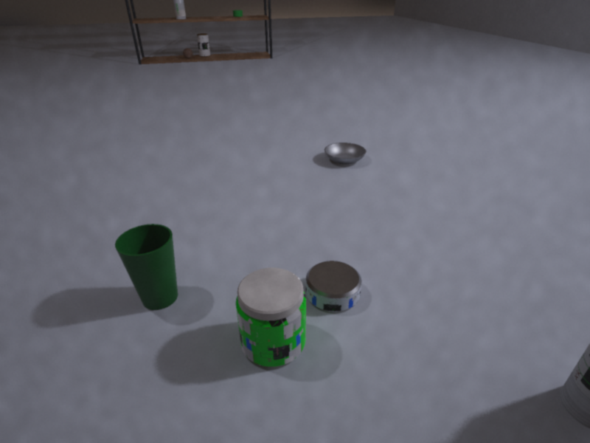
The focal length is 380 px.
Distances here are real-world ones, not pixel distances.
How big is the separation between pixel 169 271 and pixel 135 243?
7.0 cm

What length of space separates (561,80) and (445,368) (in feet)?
6.180

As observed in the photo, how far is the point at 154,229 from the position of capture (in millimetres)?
561

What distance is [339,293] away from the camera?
0.545 m

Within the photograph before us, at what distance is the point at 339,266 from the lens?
0.595m

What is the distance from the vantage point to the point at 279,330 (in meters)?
0.443

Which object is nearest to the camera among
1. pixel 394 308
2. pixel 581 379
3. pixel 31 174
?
pixel 581 379

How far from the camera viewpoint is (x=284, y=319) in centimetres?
44.2

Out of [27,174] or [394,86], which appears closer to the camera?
[27,174]

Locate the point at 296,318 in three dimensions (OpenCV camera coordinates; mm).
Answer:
(1, 115, 449)

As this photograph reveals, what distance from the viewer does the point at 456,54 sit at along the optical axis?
7.802 ft

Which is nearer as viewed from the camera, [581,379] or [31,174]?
[581,379]

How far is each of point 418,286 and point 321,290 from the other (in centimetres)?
17.1

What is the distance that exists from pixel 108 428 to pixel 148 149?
837 mm

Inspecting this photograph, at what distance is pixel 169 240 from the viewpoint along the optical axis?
0.526m

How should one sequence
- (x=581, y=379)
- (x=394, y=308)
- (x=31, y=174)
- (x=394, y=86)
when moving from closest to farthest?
(x=581, y=379)
(x=394, y=308)
(x=31, y=174)
(x=394, y=86)

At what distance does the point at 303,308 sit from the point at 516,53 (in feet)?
8.673

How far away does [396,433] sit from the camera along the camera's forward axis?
413 mm

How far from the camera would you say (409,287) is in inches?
23.82

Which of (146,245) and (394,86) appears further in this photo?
(394,86)

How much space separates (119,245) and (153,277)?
65 mm

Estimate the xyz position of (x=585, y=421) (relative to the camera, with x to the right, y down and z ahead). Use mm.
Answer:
(319, 219, 415)

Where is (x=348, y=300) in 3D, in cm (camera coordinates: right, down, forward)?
(7.8, 11.6, 55.1)
